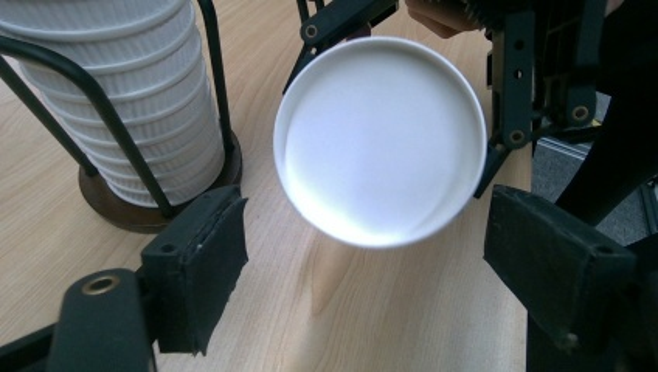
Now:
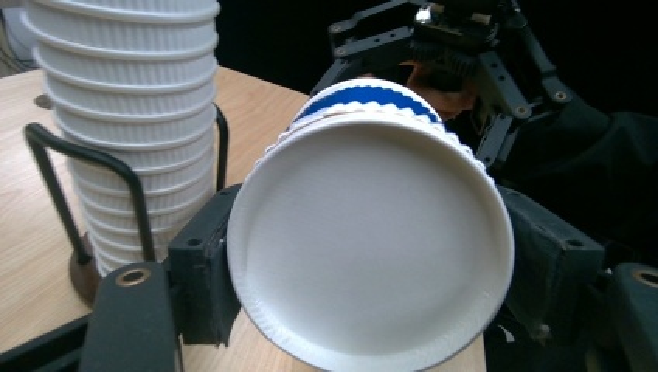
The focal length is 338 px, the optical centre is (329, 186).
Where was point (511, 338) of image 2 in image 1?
hidden
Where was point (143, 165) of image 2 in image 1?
[101, 62]
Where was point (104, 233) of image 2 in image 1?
[92, 146]
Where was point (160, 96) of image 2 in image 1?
out of view
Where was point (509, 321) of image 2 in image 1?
hidden
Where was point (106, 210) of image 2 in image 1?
[80, 120]
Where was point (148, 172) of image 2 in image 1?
[110, 73]
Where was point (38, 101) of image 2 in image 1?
out of view
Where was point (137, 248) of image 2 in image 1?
[130, 162]
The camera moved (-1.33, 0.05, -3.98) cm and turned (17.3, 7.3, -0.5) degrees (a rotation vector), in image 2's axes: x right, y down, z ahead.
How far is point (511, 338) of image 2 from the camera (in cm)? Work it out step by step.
Match in image 1: hidden, so can't triangulate
Depth ≈ 40.9 cm
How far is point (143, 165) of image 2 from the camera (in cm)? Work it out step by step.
Match in image 1: (101, 62)
Lens distortion: small
With the camera's turn undone = (101, 62) rotated by (-17.3, -7.3, 0.5) degrees = (51, 161)
Disparity in x = 51 - 143 = -92 px
Pixels from centre = 51 - 329 = -278 px
Depth = (focal length × move right - pixels from centre × move ahead) / disparity = (338 × (-1.33) - (-278) × (-3.98)) / (-92) = (-449.54 - 1106.44) / (-92) = -1555.98 / (-92) = 16.9 cm
